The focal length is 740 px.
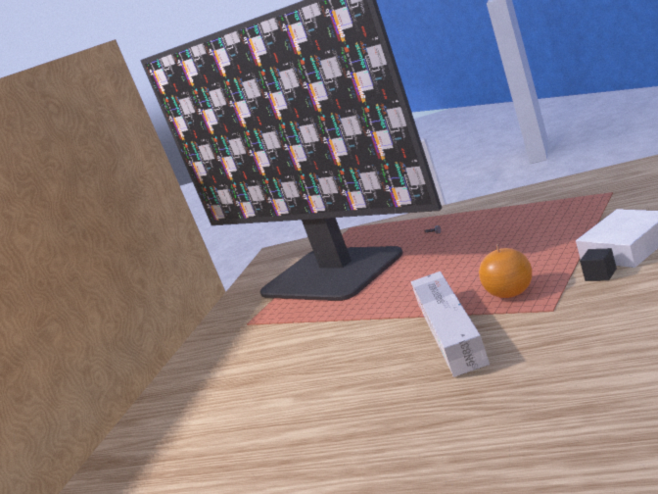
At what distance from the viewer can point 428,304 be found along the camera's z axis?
946 mm

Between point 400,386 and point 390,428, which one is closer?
point 390,428

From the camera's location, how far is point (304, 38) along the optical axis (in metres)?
1.05

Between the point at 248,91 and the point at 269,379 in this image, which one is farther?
the point at 248,91

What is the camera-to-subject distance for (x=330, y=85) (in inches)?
41.86

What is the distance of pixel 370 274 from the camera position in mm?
1181

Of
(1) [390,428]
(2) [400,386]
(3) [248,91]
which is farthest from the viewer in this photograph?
(3) [248,91]

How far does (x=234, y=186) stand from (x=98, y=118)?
28.8 centimetres

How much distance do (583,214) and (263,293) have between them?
532mm

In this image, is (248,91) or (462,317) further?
(248,91)

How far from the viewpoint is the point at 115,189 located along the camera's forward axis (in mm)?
1356

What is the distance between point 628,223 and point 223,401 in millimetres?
583

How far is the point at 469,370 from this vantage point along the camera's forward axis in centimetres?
84.4

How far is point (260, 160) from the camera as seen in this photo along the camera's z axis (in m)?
1.24

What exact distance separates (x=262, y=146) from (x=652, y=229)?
0.60m

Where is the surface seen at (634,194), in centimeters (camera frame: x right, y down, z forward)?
(46.7, -8.0, 114.4)

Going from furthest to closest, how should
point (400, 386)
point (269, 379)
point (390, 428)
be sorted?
point (269, 379), point (400, 386), point (390, 428)

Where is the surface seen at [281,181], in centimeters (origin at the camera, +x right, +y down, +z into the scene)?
(-7.9, -10.8, 122.8)

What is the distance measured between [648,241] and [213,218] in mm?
769

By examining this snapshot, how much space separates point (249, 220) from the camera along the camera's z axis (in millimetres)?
1333

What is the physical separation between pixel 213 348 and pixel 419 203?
392 millimetres

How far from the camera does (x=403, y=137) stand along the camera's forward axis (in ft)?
3.36

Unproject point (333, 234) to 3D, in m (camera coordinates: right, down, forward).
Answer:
(0.007, -0.020, 1.235)
